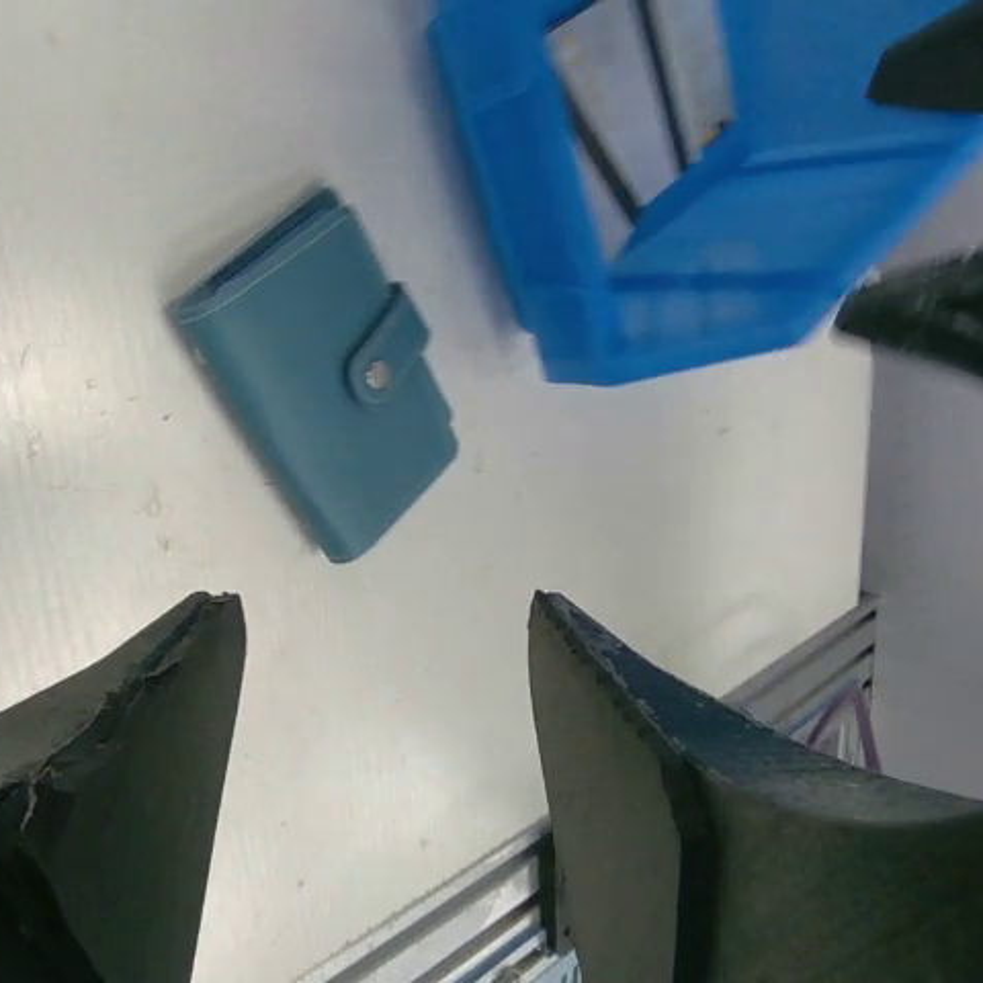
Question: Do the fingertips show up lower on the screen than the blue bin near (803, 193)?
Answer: Yes.

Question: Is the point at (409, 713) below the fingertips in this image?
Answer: Yes.

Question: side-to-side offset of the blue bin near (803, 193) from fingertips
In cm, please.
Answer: 19cm right.

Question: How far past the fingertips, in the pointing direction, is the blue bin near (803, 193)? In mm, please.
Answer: About 288mm.

